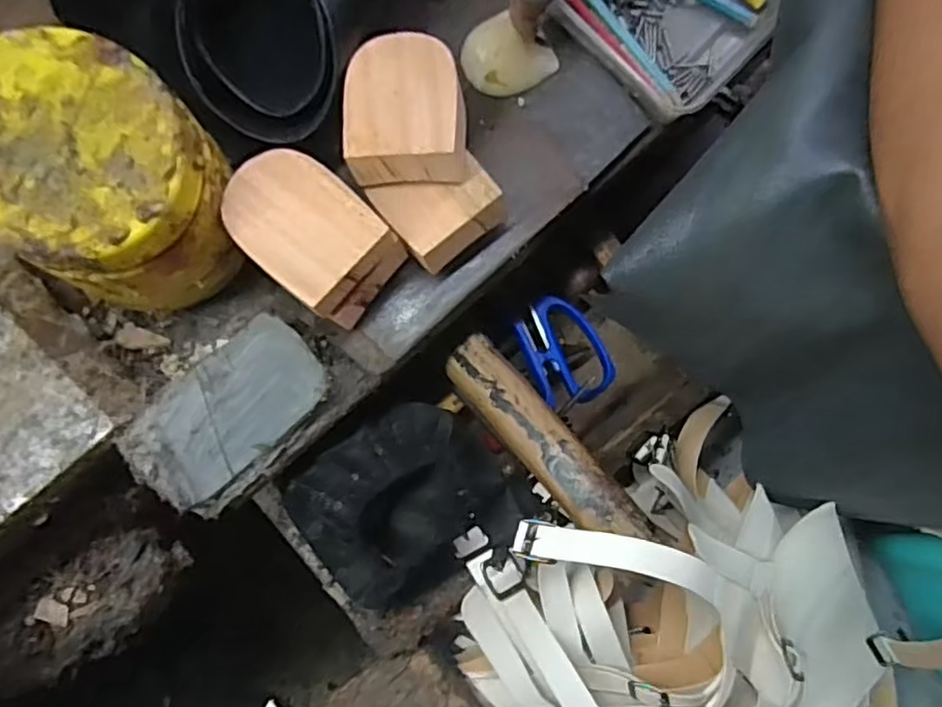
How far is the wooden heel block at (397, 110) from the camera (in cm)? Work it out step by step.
Opposite edges: (405, 31), (405, 184)
Real size ≈ 7.4 cm
Size in the image = 184 - 31 = 153 px
Focal length ≈ 670 px
Depth = focal length · real size / size in the image = 670 · 7.4 / 153 = 32.4 cm
